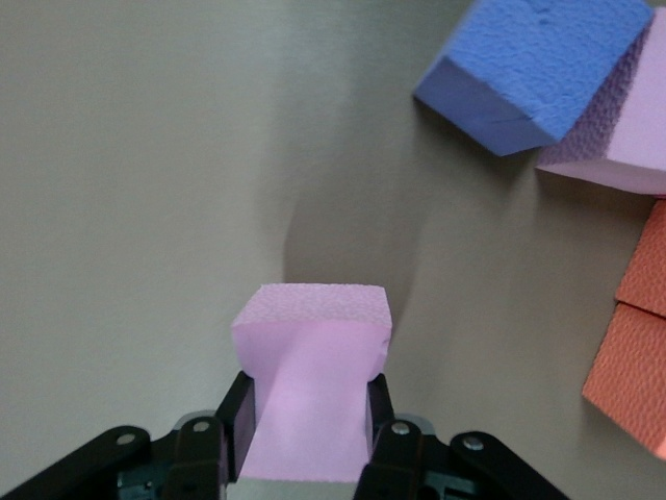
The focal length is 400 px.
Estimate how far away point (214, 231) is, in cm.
22.8
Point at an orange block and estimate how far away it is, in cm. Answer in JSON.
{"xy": [625, 384], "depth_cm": 21.6}
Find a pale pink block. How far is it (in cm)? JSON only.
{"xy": [310, 343], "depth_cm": 14.5}
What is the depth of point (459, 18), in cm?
21.1
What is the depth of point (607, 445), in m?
0.25
